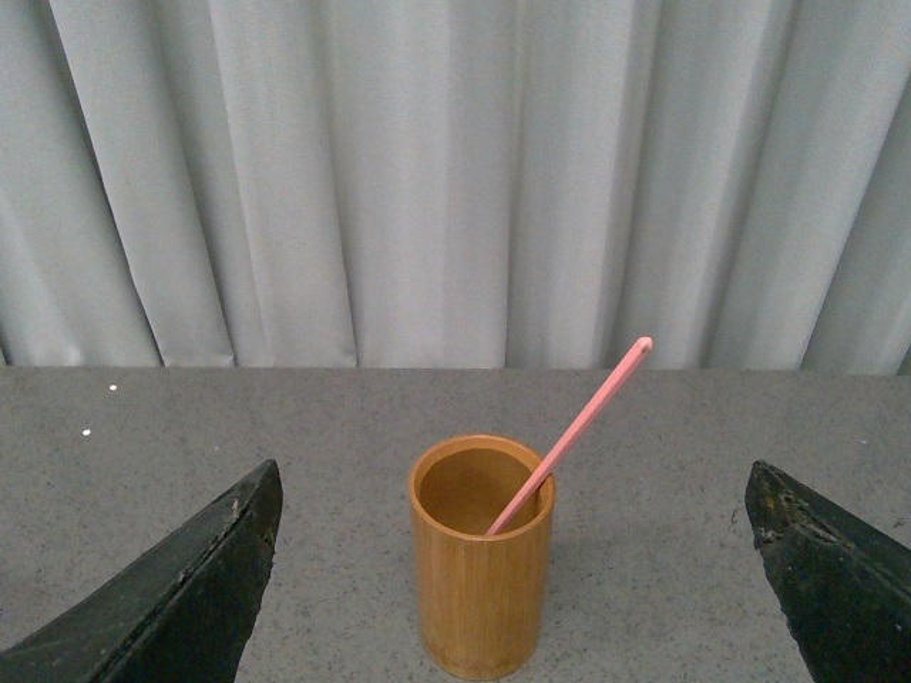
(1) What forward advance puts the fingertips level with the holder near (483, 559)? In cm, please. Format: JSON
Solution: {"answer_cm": 11.6}
